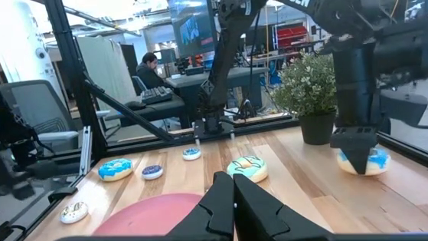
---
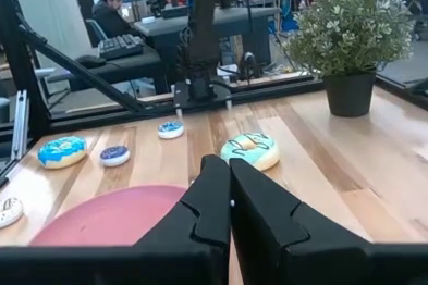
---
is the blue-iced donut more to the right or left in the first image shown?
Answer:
left
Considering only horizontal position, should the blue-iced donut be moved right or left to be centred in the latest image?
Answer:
right
